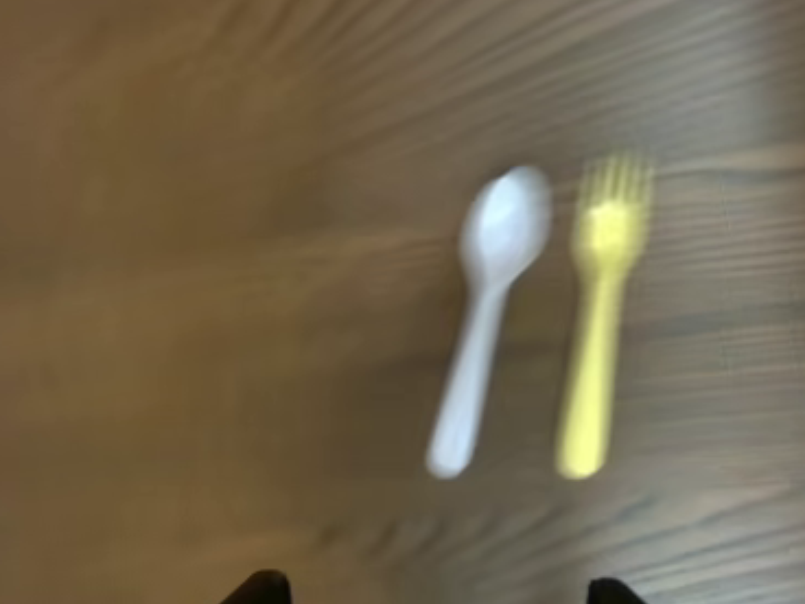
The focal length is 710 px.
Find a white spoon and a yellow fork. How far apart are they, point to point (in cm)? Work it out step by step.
White spoon: pixel (510, 215), depth ≈ 34.0 cm
Yellow fork: pixel (617, 189), depth ≈ 33.5 cm
Offset across the image ≈ 5.1 cm
Depth offset = 34.0 - 33.5 = 0.5 cm
Straight-line distance = √(offset across the image² + depth offset²) = √(5.1² + 0.5²) = 5.1 cm
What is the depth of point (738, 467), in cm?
35.5
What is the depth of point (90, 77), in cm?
37.6
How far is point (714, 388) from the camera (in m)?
0.348
